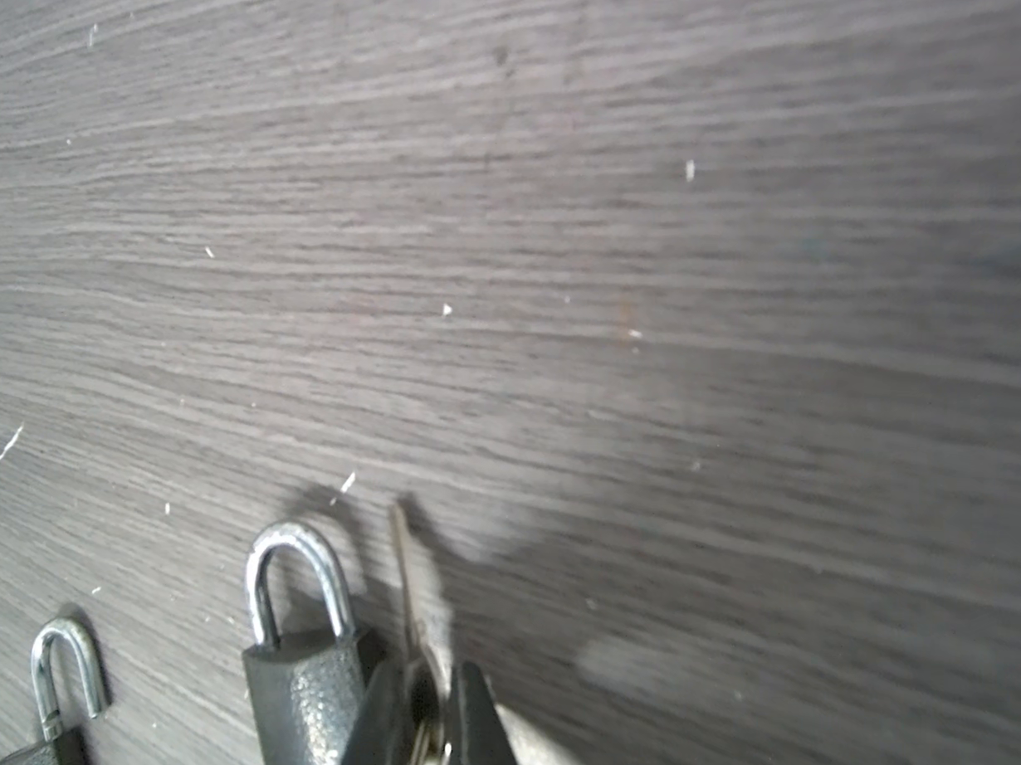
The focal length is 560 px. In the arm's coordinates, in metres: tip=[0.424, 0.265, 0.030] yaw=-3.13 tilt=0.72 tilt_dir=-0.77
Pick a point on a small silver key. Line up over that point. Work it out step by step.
Small silver key: pixel (404, 573)
Where the gripper would land: (423, 689)
Error right in the image ≈ -0.011 m
Error up in the image ≈ 0.014 m
Image right, in the arm's axes = (cos(yaw), sin(yaw)) = (cos(-3.13), sin(-3.13)) = (-1.000, -0.012)
Image up, in the arm's axes = (-sin(yaw), cos(yaw)) = (0.012, -1.000)
Move = error right × image right + error up × image up = -0.011 × (-1.000, -0.012) + 0.014 × (0.012, -1.000) = (0.011, -0.014) m
Goal = tip + move = (0.424, 0.265) + (0.011, -0.014) = (0.435, 0.251) m
Length of the move = √(0.011² + (-0.014)²) = 0.018 m
Already lined up (within 0.02 m)? 0.018 < 0.02, so yes
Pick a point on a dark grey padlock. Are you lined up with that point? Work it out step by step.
Dark grey padlock: pixel (306, 695)
Where the gripper would land: (423, 689)
Error right in the image ≈ -0.026 m
Error up in the image ≈ -0.008 m
Image right, in the arm's axes = (cos(yaw), sin(yaw)) = (cos(-3.13), sin(-3.13)) = (-1.000, -0.012)
Image up, in the arm's axes = (-sin(yaw), cos(yaw)) = (0.012, -1.000)
Move = error right × image right + error up × image up = -0.026 × (-1.000, -0.012) + (-0.008) × (0.012, -1.000) = (0.026, 0.008) m
Goal = tip + move = (0.424, 0.265) + (0.026, 0.008) = (0.450, 0.273) m
Length of the move = √(0.026² + 0.008²) = 0.027 m
Lined up (within 0.02 m)? 0.027 ≥ 0.02, so no
